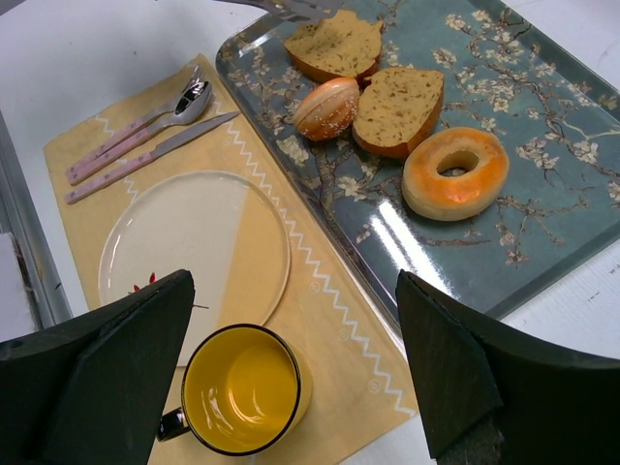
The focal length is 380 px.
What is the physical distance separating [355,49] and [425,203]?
8.08 inches

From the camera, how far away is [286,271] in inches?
14.57

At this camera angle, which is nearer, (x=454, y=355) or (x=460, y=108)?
(x=454, y=355)

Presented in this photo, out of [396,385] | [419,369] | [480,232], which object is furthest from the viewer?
[480,232]

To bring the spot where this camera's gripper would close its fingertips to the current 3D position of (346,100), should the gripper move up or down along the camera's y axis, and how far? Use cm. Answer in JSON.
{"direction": "up", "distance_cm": 14.7}

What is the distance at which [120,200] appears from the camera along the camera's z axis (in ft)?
1.453

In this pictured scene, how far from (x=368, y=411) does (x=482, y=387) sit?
270 millimetres

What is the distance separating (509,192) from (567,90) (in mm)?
133

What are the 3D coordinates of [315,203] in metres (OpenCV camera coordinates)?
(0.005, -0.036, 0.393)

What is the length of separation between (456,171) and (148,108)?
1.248ft

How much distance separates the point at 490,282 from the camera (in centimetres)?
33.9

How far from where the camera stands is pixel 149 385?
0.108 meters

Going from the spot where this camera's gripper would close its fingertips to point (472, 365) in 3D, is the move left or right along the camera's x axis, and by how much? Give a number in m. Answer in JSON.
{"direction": "right", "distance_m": 0.042}

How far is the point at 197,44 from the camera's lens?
1.672 ft

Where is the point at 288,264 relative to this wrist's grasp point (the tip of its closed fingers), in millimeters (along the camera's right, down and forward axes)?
(-15, 9, 222)

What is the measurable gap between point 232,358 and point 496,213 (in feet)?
0.903

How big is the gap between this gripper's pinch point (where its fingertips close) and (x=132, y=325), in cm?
6.6

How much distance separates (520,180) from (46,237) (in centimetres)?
53.0

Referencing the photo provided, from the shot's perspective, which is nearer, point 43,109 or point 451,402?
point 451,402

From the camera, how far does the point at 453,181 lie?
1.090ft

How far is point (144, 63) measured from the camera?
51.7cm

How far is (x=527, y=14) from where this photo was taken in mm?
426

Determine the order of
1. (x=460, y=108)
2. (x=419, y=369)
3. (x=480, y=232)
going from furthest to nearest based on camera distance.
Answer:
(x=460, y=108)
(x=480, y=232)
(x=419, y=369)

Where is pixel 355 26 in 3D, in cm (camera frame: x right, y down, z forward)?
(5.1, -24.3, 43.2)

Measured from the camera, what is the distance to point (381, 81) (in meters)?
0.398

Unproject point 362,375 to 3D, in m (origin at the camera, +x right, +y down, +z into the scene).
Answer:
(0.046, 0.120, 0.332)

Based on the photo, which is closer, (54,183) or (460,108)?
(460,108)
